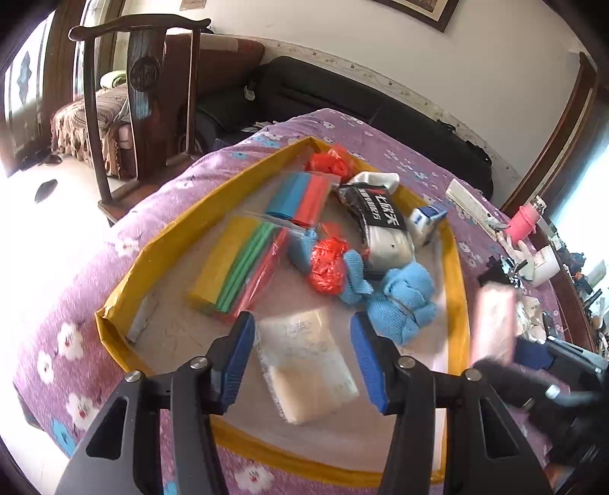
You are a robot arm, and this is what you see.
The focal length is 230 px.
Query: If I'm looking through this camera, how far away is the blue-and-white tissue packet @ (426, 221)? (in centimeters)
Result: From the lens, the blue-and-white tissue packet @ (426, 221) is about 22.8 centimeters away.
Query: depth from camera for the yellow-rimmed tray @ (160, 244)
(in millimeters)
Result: The estimated depth of the yellow-rimmed tray @ (160, 244) from the camera is 121 millimeters.
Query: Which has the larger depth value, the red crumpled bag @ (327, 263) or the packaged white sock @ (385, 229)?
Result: For the red crumpled bag @ (327, 263) versus the packaged white sock @ (385, 229), the deeper object is the packaged white sock.
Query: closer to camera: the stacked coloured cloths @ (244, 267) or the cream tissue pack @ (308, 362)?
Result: Comparing how far the stacked coloured cloths @ (244, 267) and the cream tissue pack @ (308, 362) are from the camera, the nearer is the cream tissue pack.
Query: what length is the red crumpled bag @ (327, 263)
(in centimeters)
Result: The overall length of the red crumpled bag @ (327, 263) works out to 4.5 centimeters.
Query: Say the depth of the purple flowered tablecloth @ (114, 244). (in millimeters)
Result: The purple flowered tablecloth @ (114, 244) lies at roughly 138 millimeters from the camera.
